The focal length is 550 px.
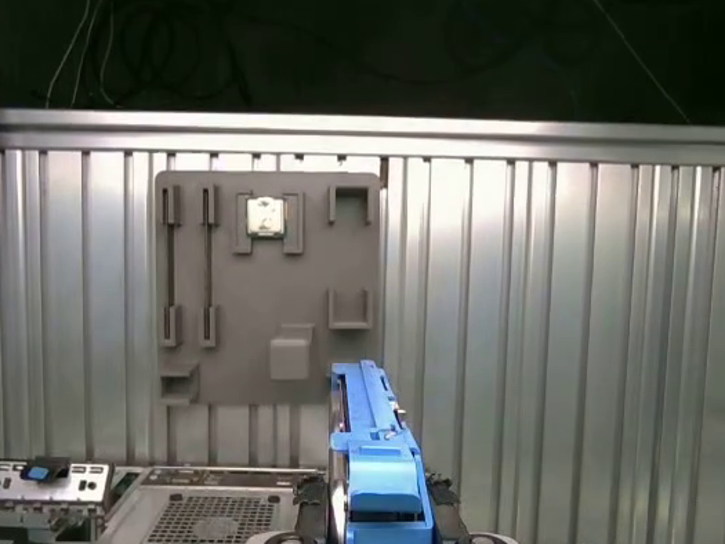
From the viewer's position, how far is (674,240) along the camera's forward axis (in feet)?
1.766

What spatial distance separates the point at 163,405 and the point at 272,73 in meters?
1.005

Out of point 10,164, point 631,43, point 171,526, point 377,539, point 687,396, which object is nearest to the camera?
point 377,539

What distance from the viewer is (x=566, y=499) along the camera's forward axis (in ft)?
1.771

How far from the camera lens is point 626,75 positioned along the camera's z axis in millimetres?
1373

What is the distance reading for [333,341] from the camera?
51.4 centimetres

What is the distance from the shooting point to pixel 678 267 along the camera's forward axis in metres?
0.539

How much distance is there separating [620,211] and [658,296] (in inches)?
3.55

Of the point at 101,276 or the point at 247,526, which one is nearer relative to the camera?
the point at 247,526

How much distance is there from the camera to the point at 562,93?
136.6 centimetres

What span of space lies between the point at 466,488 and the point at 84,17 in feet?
4.465

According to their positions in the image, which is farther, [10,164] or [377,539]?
[10,164]

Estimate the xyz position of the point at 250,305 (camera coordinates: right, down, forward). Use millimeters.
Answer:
(-105, 32, 507)

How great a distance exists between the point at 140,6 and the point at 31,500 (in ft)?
4.117

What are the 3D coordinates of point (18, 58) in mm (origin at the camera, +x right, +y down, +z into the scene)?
(-834, -518, 1293)

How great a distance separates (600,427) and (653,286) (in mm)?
147

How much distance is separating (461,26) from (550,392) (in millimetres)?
1071

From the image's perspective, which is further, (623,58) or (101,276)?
(623,58)

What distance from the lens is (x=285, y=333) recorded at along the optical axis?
49.8cm

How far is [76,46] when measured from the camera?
51.02 inches

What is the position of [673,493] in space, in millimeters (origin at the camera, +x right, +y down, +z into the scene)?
(310, 222, 547)

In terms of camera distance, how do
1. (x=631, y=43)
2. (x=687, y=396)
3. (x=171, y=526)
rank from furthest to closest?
(x=631, y=43) > (x=687, y=396) > (x=171, y=526)

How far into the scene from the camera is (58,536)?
1.227 ft
